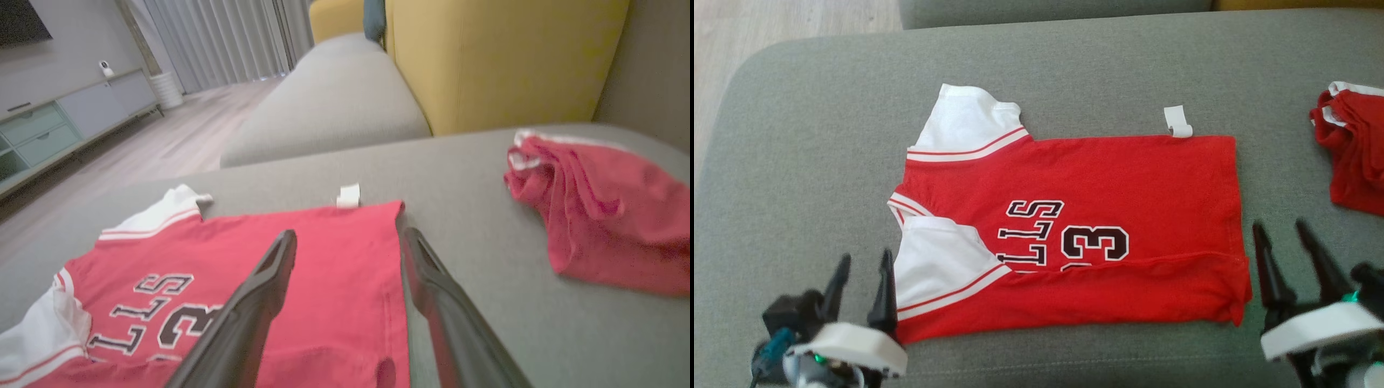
(1) Tell me the distance from the camera to pixel (488,278). Answer in centimeters.
Solution: 21.9
(2) How much distance separates the camera from the yellow backrest at (500,59), in centimeters?
Solution: 46.3
(3) Distance of pixel (169,32) from the lens, in centimeters?
Solution: 321.7
(4) Which is closest to the camera between pixel (117,91) and pixel (291,68)?
Solution: pixel (117,91)
(5) Answer this for the image: pixel (47,206) closer to the camera than pixel (441,124)? Reply YES or NO.
Solution: NO
